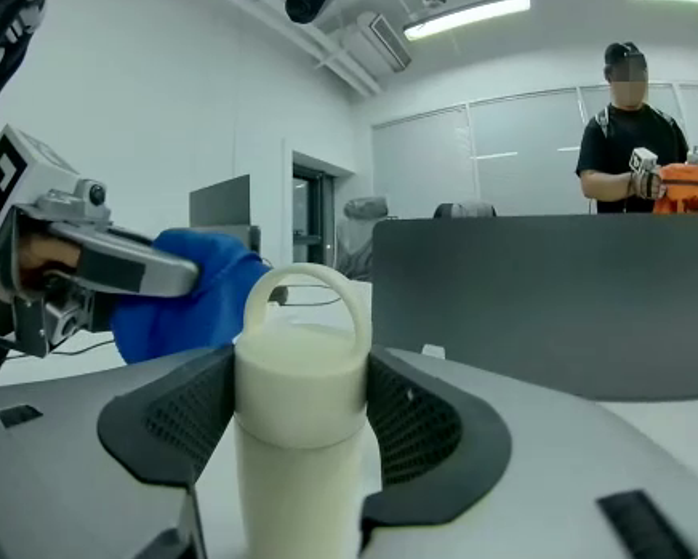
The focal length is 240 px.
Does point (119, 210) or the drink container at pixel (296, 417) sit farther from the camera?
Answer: Probably point (119, 210).
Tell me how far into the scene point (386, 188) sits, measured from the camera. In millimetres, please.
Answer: Its depth is about 2757 millimetres.
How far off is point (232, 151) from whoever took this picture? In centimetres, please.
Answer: That's 147.9 centimetres.
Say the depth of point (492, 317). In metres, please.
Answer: The camera is 0.344 metres from point (492, 317).
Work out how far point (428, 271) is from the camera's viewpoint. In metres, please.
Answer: Estimated at 0.380 metres.
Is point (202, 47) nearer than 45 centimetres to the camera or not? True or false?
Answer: False.
